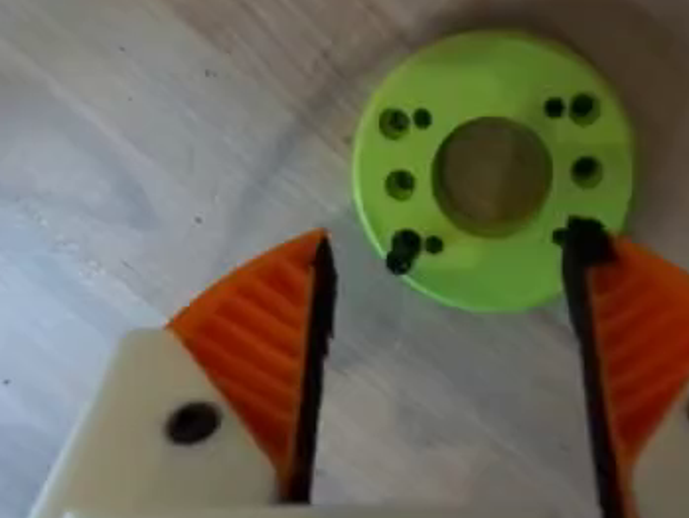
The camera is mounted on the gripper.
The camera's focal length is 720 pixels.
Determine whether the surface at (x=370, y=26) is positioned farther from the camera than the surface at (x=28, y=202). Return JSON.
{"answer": false}

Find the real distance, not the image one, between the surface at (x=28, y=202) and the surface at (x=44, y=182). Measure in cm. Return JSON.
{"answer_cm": 1.0}

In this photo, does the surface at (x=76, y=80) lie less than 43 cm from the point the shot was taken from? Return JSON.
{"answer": true}

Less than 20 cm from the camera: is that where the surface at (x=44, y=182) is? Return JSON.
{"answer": false}

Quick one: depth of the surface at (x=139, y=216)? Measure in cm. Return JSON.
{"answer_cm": 27.0}

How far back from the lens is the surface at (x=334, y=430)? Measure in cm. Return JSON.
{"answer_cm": 27.3}

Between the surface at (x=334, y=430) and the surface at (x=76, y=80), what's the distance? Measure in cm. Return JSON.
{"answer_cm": 15.5}

